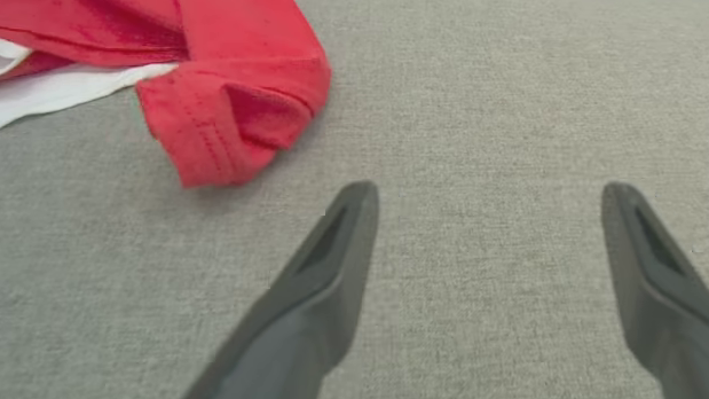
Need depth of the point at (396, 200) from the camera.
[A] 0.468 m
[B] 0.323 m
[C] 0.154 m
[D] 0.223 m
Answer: D
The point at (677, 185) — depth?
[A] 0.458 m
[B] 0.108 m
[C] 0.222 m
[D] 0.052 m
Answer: C
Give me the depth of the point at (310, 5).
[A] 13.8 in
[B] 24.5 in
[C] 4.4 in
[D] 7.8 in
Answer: A
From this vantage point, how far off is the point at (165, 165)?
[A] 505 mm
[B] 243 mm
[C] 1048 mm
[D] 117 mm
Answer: B
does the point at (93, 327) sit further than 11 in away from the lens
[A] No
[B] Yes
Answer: A
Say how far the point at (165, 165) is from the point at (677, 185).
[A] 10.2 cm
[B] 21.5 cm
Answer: B
